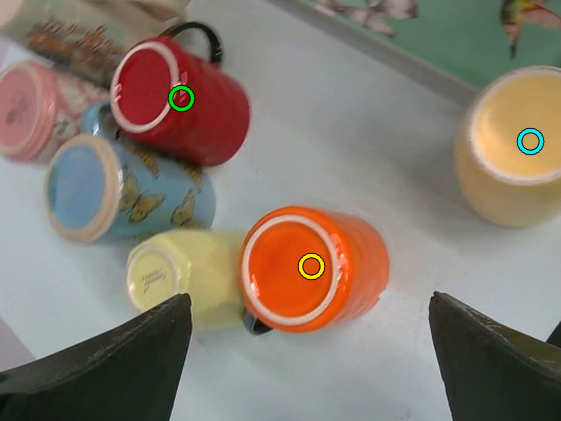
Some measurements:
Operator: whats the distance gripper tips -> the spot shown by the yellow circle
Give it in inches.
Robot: About 4.1 inches from the spot shown by the yellow circle.
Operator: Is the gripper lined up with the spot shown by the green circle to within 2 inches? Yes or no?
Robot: No
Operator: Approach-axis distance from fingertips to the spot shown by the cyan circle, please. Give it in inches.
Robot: That'd be 3.2 inches.
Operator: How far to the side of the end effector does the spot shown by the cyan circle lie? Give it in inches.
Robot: Maybe 4.1 inches to the right.
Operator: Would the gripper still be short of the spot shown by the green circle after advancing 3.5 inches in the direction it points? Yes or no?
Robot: Yes
